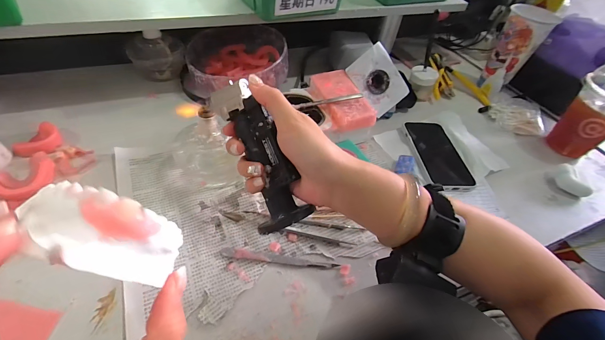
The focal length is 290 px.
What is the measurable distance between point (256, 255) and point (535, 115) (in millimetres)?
628

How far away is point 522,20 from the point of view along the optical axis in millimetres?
567

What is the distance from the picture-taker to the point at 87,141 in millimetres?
421

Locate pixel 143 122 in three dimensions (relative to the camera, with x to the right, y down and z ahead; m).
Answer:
(-0.250, -0.075, 0.459)

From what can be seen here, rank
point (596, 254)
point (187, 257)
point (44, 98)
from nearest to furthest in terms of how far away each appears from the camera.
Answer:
point (187, 257), point (44, 98), point (596, 254)

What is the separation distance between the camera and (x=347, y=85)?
1.574 ft

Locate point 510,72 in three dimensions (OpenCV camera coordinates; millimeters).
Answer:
(448, -210, 630)

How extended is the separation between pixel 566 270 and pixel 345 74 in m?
0.38

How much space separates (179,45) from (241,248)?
1.365 feet

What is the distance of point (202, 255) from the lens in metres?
0.33

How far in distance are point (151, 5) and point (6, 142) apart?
27.4 cm

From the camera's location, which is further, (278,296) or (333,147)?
(278,296)

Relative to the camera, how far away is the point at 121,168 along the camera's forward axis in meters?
0.39

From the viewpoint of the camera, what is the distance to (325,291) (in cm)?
31.9

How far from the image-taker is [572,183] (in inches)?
19.41

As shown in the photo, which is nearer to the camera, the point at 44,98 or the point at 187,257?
the point at 187,257

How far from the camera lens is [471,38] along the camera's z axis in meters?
0.83

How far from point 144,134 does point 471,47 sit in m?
0.85

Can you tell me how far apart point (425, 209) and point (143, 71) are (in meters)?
0.53

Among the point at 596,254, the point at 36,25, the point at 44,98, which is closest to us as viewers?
the point at 36,25

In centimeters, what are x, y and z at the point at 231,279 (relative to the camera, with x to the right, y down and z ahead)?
(-7.6, 11.8, 31.3)

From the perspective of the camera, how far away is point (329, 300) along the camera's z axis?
315 mm
